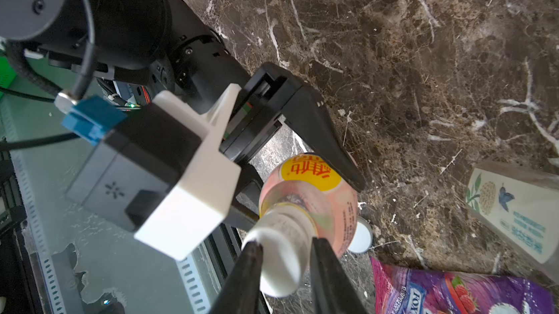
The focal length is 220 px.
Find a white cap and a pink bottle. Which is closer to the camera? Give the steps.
White cap: at (362, 240), depth ≈ 27.7 cm
Pink bottle: at (306, 200), depth ≈ 13.3 cm
Depths: 13.3 < 27.7
Closer to the camera: pink bottle
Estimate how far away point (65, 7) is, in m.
0.095
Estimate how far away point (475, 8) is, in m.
0.250
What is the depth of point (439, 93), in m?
0.261
